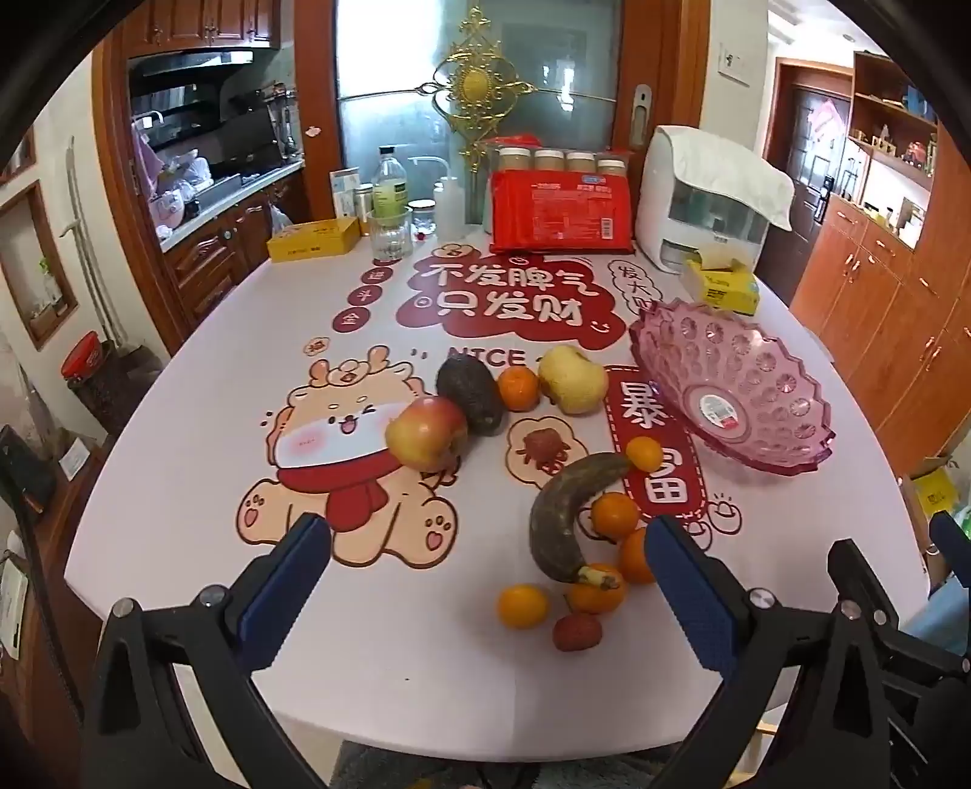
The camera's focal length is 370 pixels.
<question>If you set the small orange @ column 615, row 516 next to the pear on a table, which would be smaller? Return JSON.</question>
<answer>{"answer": "small orange"}</answer>
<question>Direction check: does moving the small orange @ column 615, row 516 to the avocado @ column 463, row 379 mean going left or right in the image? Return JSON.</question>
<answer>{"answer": "left"}</answer>
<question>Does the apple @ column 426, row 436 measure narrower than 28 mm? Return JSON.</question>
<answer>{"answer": false}</answer>
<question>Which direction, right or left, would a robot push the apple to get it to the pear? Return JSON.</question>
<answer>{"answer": "right"}</answer>
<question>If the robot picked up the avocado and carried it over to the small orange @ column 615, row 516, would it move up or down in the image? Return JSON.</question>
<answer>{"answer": "down"}</answer>
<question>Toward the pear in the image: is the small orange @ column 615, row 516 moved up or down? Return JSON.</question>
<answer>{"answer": "up"}</answer>
